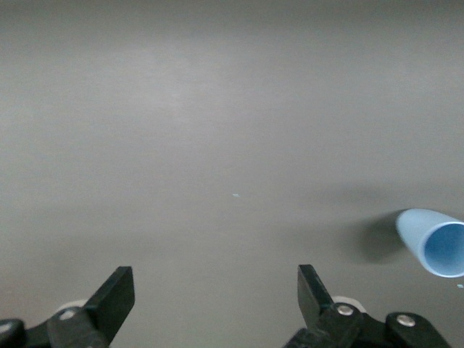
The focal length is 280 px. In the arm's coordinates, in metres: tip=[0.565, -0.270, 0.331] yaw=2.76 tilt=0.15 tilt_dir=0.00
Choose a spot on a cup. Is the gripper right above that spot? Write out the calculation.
Cup: pixel (440, 257)
Going straight down, the gripper lands at: (255, 185)
Error right in the picture ≈ 0.285 m
Error up in the picture ≈ -0.104 m
Picture right, in the arm's axes = (cos(yaw), sin(yaw)) = (cos(2.76), sin(2.76)) = (-0.928, 0.372)
Picture up, in the arm's axes = (-sin(yaw), cos(yaw)) = (-0.372, -0.928)
Move = error right · picture right + error up · picture up = 0.285 · (-0.928, 0.372) + (-0.104) · (-0.372, -0.928) = (-0.226, 0.203) m
Goal = tip + move = (0.565, -0.270) + (-0.226, 0.203) = (0.339, -0.067) m
Distance to move = √((-0.226)² + 0.203²) = 0.304 m
Lined up (within 0.02 m)? 0.304 ≥ 0.02, so no
